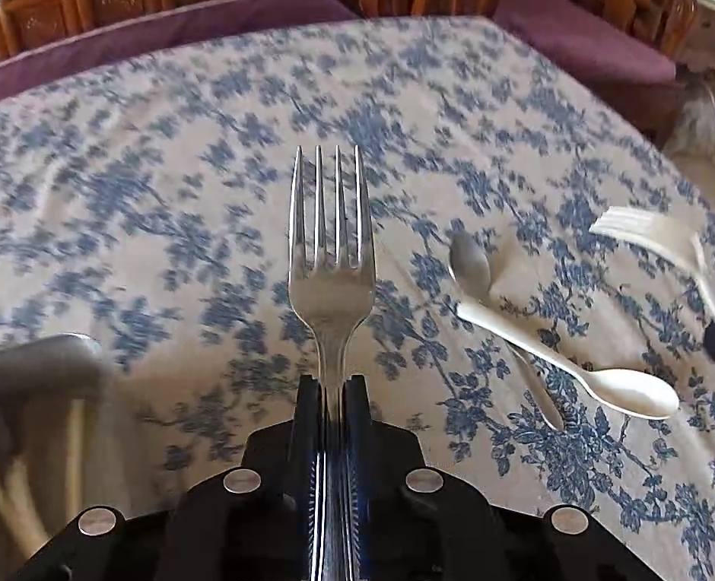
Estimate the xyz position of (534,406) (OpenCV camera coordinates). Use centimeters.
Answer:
(10.3, 6.8, 25.4)

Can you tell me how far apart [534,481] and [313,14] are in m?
0.991

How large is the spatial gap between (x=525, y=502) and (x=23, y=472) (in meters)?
0.268

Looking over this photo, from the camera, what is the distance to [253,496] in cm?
7.7

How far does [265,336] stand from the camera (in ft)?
0.903

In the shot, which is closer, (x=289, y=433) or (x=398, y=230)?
(x=289, y=433)

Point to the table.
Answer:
(106,213)

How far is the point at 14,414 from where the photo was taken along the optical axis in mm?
221

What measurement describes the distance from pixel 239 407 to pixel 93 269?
156 millimetres

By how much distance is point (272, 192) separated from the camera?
0.354 m

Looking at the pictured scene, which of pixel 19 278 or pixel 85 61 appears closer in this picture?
pixel 19 278

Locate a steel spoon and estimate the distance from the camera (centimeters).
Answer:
[471,262], 30.5 centimeters

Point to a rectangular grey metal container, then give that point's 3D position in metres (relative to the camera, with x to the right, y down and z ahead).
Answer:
(14,365), at (-0.183, 0.042, 0.200)

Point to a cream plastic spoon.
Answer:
(570, 365)

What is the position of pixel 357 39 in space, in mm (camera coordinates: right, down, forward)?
(4, -330, 555)

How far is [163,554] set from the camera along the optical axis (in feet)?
0.198

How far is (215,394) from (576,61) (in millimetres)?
950

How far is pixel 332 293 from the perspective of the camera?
0.470ft

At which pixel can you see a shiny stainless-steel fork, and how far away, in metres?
[332,289], 0.144 metres

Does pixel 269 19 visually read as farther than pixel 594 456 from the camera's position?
Yes

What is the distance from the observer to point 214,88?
1.510 ft

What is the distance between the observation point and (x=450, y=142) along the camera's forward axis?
1.348 ft
